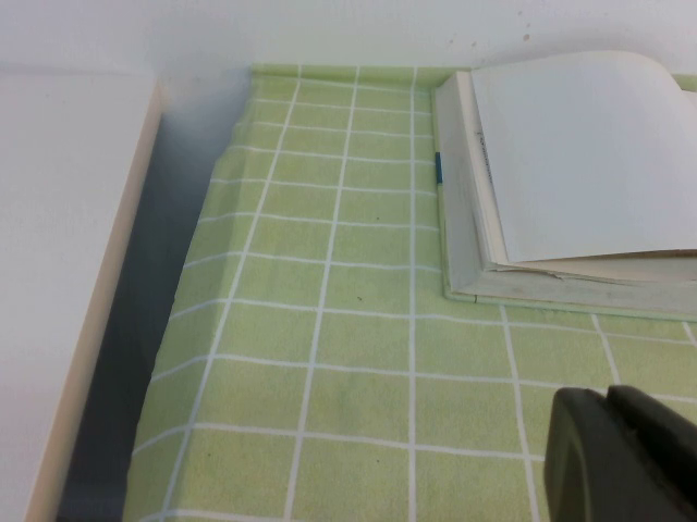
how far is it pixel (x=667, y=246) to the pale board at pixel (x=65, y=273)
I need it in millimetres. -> 346
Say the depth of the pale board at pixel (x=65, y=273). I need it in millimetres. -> 405
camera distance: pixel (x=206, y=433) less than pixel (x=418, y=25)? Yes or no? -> yes
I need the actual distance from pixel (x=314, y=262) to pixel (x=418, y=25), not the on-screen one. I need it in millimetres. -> 267
